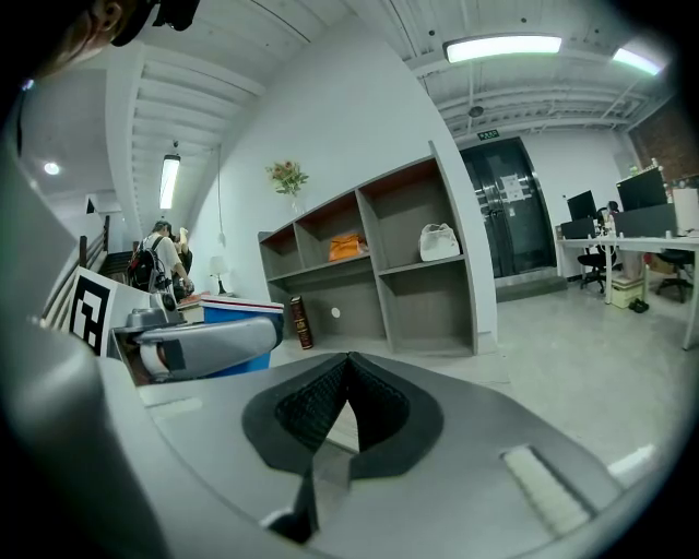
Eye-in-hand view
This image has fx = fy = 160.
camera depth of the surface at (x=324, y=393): 79 millimetres
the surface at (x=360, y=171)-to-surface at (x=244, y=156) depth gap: 492 millimetres
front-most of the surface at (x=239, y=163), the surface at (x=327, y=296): the surface at (x=327, y=296)
